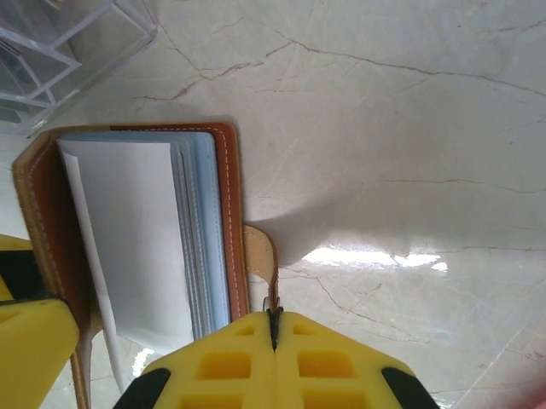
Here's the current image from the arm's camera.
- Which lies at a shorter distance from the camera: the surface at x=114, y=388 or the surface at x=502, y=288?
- Of the surface at x=114, y=388 and the surface at x=502, y=288, the lower depth value goes to the surface at x=502, y=288.
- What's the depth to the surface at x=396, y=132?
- The camera's distance to the surface at x=396, y=132 comes out to 107 millimetres.
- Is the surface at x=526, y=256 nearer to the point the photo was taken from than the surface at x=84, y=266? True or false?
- true
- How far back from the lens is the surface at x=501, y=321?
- From where the picture was taken, the surface at x=501, y=321 is about 114 millimetres away.
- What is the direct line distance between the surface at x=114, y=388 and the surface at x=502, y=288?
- A string stretched from the surface at x=114, y=388 to the surface at x=502, y=288 would measure 213 millimetres.
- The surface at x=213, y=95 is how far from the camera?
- The surface at x=213, y=95 appears at a camera distance of 124 millimetres.
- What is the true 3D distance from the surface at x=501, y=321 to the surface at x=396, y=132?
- The Euclidean distance from the surface at x=501, y=321 to the surface at x=396, y=132 measures 75 millimetres.
